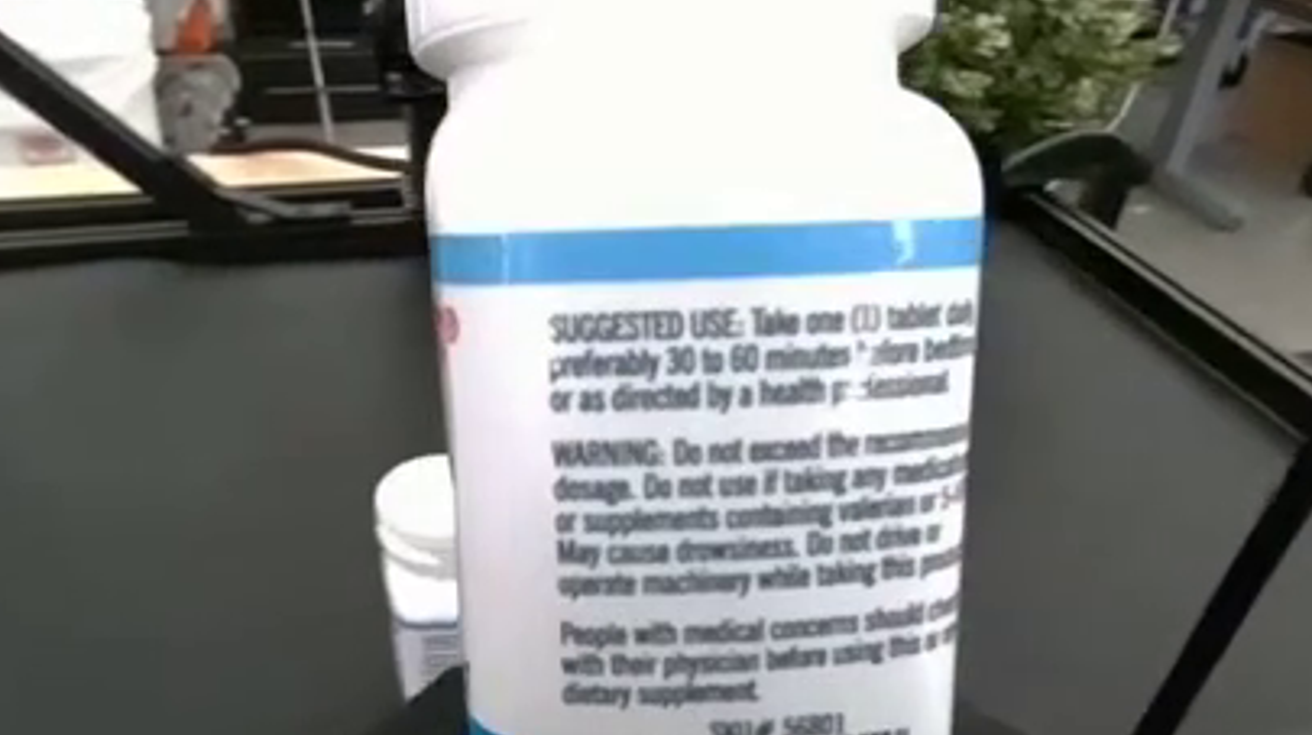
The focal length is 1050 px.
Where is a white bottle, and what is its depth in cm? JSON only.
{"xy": [707, 199], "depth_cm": 6.7}
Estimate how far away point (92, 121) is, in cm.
56.0
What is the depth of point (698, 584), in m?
0.07
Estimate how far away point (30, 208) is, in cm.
62.1
